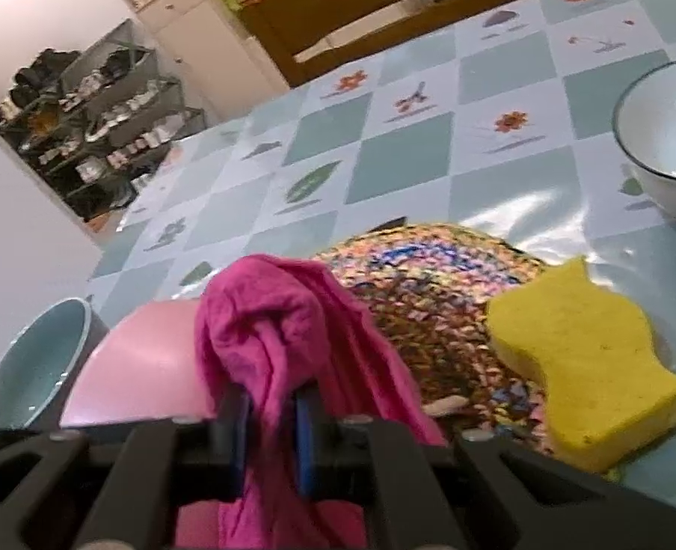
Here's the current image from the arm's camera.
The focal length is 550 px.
the spot at (495, 483) distance from the spot at (610, 33) (centimetres) = 49.7
the spot at (295, 49) distance to camera (centimetres) = 76.0
camera range to the spot at (669, 38) (centimetres) = 38.6
range offset the spot at (100, 151) behind the spot at (563, 388) (centimetres) = 265.0
depth of the spot at (610, 33) (centimetres) = 43.7
